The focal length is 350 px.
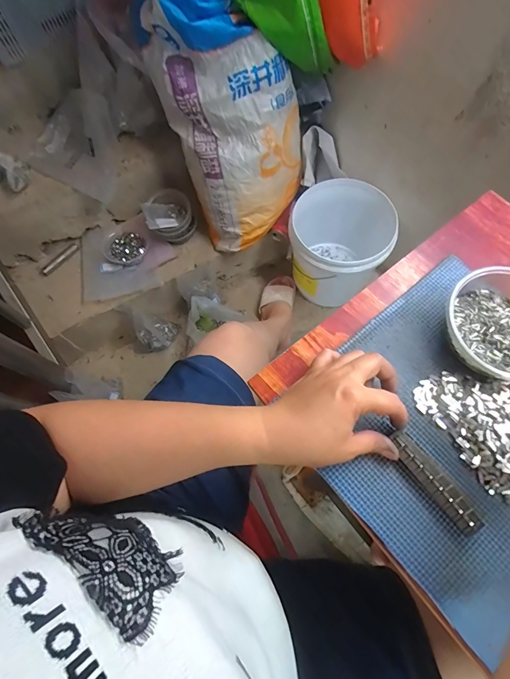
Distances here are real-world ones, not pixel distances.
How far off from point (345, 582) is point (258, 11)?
36.03 inches

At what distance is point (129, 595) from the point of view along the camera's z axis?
0.637 ft

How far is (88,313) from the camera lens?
0.968 m

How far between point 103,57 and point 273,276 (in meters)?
0.693

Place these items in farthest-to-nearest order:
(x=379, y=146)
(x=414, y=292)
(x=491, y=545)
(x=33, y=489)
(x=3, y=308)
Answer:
(x=379, y=146)
(x=3, y=308)
(x=414, y=292)
(x=491, y=545)
(x=33, y=489)

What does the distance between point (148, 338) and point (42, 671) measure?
2.986 feet

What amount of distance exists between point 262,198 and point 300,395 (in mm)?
707

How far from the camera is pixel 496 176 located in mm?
622

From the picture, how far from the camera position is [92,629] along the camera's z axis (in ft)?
0.578

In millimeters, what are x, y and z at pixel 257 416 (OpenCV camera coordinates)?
(2, 67, 302)

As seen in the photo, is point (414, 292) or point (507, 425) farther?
point (414, 292)

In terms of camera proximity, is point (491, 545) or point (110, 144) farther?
point (110, 144)

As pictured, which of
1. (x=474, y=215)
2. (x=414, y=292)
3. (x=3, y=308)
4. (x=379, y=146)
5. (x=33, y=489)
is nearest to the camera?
(x=33, y=489)

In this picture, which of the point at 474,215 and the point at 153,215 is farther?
the point at 153,215

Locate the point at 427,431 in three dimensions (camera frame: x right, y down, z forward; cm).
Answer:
(16.4, 8.8, 33.5)

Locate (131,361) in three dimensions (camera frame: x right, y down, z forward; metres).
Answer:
(-0.384, 0.069, 1.094)

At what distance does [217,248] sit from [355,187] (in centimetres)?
42.1

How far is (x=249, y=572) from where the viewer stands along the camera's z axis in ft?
1.157

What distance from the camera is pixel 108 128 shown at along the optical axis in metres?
0.886

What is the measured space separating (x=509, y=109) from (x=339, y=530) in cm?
99.0

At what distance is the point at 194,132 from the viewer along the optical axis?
794 mm

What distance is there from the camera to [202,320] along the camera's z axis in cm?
107.0

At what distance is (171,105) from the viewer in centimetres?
79.1
